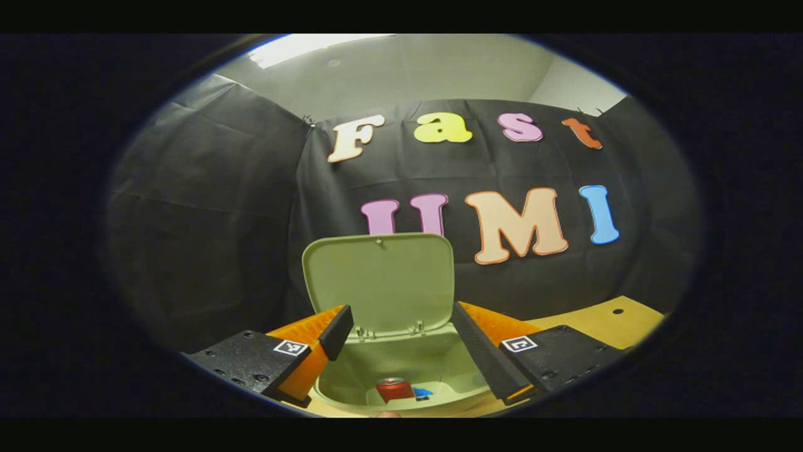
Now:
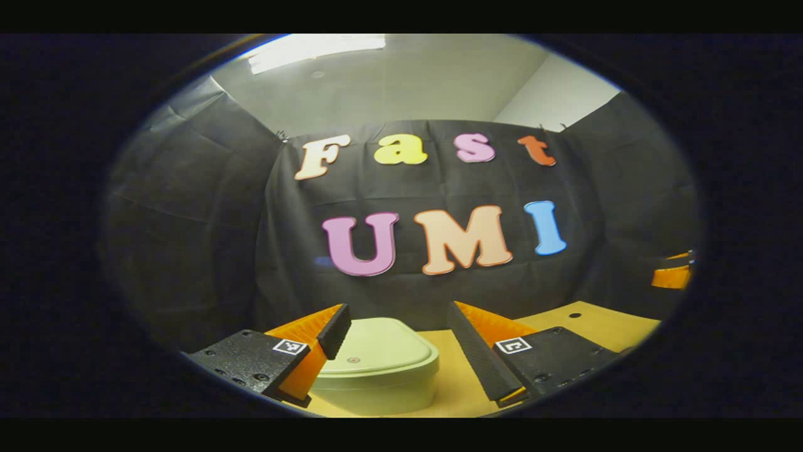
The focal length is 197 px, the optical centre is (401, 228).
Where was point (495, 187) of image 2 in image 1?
[548, 168]
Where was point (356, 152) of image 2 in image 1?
[393, 131]
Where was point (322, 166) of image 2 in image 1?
[357, 147]
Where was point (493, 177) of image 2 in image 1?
[544, 157]
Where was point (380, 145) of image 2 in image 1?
[419, 124]
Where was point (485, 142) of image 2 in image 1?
[530, 121]
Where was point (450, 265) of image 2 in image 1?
[505, 253]
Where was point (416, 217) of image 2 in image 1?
[468, 199]
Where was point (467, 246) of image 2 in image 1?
[523, 232]
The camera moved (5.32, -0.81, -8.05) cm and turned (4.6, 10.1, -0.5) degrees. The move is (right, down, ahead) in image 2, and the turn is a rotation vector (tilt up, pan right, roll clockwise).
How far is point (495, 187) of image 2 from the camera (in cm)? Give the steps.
Match in image 1: (548, 168)
Lens distortion: too large to triangulate
Depth by eye ≈ 78.6 cm
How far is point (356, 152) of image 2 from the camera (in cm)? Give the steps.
Match in image 1: (393, 131)
Lens distortion: too large to triangulate
Depth by eye ≈ 90.7 cm
